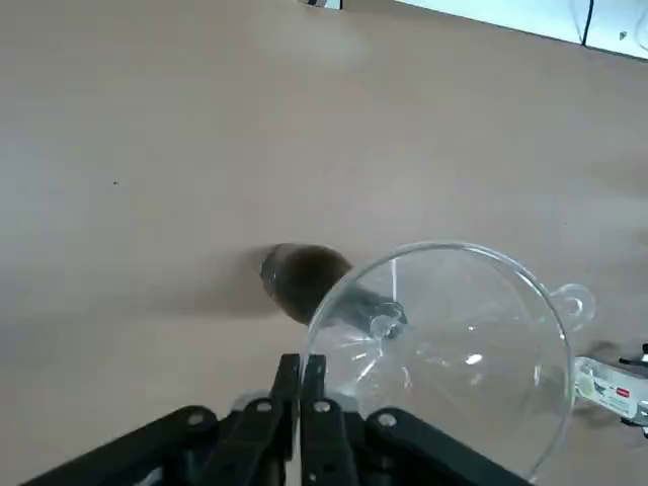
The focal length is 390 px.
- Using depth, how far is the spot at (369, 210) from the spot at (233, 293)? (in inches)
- The vector from the spot at (369, 210) to the spot at (233, 293) has a length of 8.7 inches.
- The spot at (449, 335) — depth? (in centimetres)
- The spot at (449, 335) has a depth from the camera of 19.4 centimetres.
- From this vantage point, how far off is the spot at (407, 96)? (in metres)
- The depth of the spot at (407, 96) is 0.573 metres.
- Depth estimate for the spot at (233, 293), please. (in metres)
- The distance from the camera to the spot at (233, 293) is 0.515 metres.
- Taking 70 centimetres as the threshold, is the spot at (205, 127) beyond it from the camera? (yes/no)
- No
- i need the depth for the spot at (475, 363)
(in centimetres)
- The distance between the lens and the spot at (475, 363) is 19.7 centimetres.
